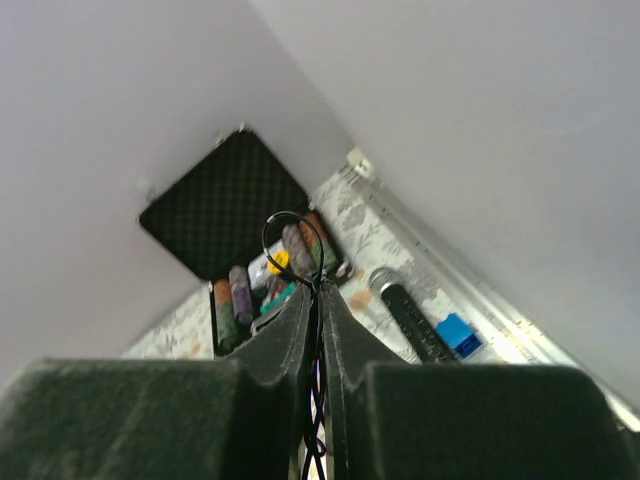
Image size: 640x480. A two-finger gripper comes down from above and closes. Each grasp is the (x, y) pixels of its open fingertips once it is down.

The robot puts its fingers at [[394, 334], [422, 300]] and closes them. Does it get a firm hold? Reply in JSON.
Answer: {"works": true}

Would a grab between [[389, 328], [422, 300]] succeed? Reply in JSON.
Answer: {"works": true}

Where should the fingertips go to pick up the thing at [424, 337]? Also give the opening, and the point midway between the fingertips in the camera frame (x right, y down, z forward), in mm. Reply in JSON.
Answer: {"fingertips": [[394, 338], [428, 307]], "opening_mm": 63, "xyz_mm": [124, 106, 532]}

